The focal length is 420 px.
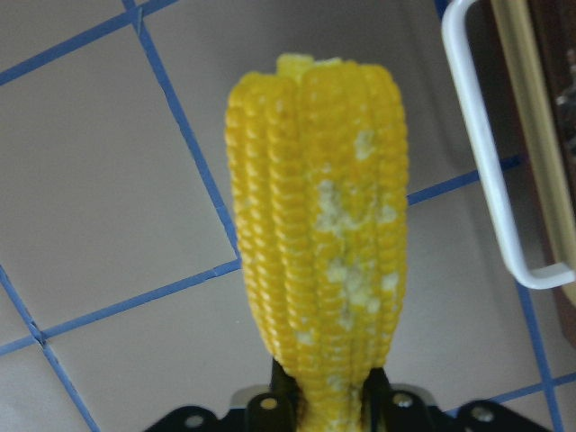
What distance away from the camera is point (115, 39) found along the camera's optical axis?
1.150 feet

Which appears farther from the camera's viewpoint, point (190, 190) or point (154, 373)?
point (154, 373)

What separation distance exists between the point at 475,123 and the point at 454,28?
0.05 m

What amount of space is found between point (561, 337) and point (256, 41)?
1.315 ft

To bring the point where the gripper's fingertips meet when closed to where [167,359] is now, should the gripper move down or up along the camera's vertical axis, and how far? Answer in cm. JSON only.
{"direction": "down", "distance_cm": 9.0}

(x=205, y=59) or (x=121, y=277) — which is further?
(x=121, y=277)

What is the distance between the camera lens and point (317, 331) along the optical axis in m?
0.12

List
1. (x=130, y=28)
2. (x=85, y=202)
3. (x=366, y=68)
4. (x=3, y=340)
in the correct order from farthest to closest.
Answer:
(x=3, y=340) → (x=85, y=202) → (x=130, y=28) → (x=366, y=68)

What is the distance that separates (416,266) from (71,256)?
33.2cm

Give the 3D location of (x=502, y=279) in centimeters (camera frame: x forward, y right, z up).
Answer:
(39.5, 20.1, -5.8)

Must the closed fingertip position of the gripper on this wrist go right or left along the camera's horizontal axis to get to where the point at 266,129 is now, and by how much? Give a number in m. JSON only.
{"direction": "left", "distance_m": 0.018}

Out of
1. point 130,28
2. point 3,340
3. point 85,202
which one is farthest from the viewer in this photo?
point 3,340

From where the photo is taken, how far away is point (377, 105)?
10.4 centimetres

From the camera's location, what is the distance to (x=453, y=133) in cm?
36.0

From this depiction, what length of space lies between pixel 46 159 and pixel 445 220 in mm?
368

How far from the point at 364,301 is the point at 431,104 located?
28.3 centimetres

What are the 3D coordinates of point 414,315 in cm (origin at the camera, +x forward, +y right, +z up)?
(40.9, 12.2, -9.6)

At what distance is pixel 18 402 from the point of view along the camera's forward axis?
17.92 inches

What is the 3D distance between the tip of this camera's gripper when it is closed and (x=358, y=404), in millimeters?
29

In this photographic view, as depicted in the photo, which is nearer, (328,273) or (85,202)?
(328,273)

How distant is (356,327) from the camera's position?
0.12 m

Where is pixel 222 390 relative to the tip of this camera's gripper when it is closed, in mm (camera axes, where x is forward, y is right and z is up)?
(281, -84, -125)

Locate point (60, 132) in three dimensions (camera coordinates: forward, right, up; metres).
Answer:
(0.373, -0.206, 0.076)

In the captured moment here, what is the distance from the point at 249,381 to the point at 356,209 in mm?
375

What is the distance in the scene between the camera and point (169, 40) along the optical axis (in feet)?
1.15

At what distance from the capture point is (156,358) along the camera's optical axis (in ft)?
1.42

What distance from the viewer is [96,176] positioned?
15.10 inches
